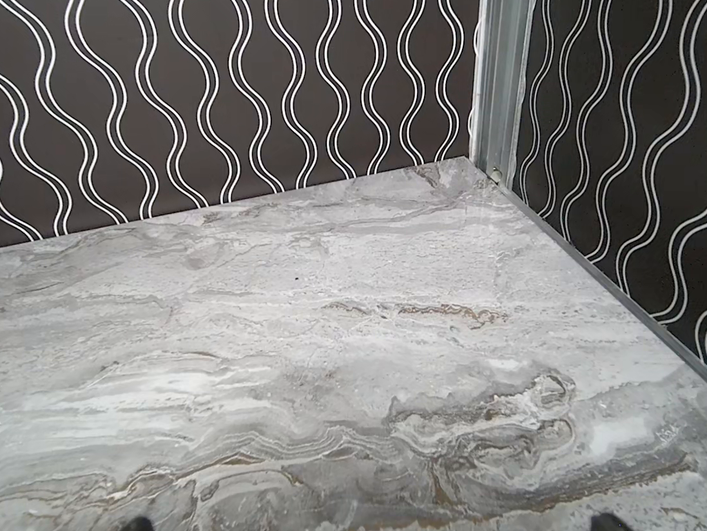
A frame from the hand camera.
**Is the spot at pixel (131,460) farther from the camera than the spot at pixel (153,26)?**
No

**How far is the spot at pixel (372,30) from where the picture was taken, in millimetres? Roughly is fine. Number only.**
446

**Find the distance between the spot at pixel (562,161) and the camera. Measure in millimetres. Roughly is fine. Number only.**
429

